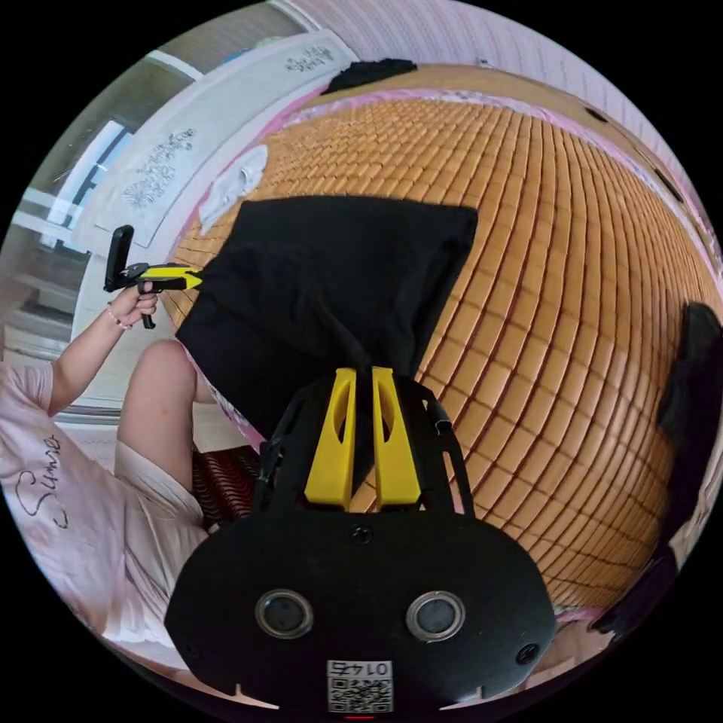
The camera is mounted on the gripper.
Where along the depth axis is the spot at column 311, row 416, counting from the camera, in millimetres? I'd say 84 mm.
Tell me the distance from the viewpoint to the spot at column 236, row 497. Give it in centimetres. I'd say 37.4 cm.
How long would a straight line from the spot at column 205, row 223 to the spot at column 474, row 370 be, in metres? The distance is about 0.768 m.
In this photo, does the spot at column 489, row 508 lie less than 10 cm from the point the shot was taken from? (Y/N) N
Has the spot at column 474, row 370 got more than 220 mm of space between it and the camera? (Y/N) N
